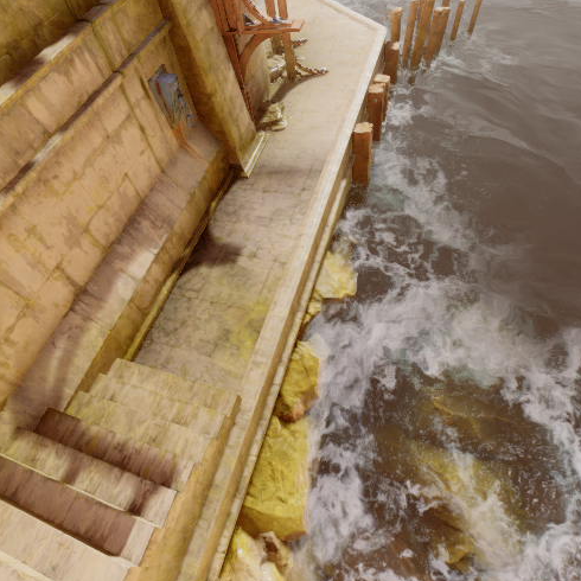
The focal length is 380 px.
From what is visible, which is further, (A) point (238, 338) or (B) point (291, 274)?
(B) point (291, 274)

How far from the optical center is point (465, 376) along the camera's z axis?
24.3ft

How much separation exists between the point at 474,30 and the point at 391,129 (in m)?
6.76

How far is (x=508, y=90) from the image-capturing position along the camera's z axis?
13.0m

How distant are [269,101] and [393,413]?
817 cm

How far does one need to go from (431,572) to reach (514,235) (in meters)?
7.61

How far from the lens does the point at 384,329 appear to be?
8.80 meters

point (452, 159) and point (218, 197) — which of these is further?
point (452, 159)

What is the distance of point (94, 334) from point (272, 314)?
285cm

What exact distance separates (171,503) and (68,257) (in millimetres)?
3622

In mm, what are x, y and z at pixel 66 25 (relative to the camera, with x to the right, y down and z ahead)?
(-2995, -3537, 4867)

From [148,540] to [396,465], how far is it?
442 centimetres

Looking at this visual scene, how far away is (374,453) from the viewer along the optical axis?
6.94m

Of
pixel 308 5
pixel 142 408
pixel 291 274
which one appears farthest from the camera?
pixel 308 5

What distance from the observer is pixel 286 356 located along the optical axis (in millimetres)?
6758

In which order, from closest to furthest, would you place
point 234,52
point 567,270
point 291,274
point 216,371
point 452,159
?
point 216,371 → point 291,274 → point 234,52 → point 567,270 → point 452,159

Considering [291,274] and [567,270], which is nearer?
[291,274]

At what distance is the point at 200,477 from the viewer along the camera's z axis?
187 inches

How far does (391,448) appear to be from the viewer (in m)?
6.92

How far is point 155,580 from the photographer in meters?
4.06

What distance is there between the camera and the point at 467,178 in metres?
11.1

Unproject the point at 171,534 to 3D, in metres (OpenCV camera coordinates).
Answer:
(-1.37, 2.78, 4.22)

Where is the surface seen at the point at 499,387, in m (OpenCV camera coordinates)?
(3.83, 1.79, 7.30)
